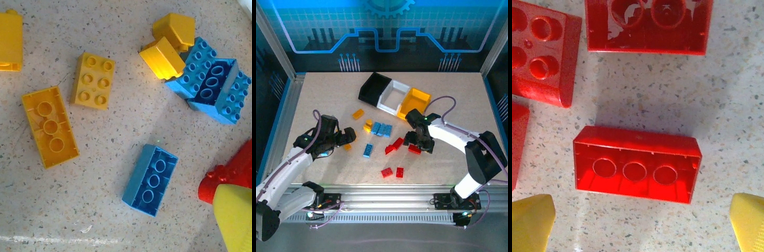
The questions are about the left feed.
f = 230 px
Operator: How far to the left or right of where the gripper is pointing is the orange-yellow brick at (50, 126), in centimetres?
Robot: left by 4.3 centimetres
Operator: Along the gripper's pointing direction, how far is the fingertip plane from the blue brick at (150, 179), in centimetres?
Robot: 10.8 centimetres
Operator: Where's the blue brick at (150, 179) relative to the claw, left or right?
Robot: right
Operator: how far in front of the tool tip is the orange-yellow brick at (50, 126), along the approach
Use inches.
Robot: 3.9 inches
